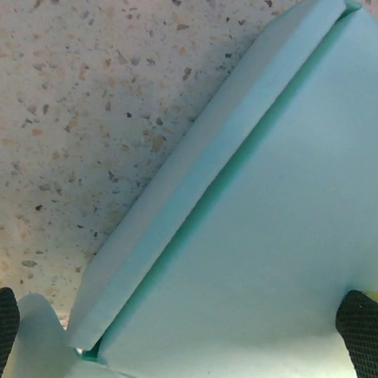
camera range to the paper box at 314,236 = 3.4 inches
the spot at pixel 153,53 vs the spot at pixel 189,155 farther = the spot at pixel 153,53
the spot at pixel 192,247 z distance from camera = 3.1 inches
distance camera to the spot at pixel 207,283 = 3.3 inches
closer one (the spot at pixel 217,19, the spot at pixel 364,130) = the spot at pixel 364,130
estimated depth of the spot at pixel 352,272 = 3.7 inches
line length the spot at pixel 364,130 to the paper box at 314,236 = 1.1 inches
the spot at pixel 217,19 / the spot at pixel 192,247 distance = 2.9 inches
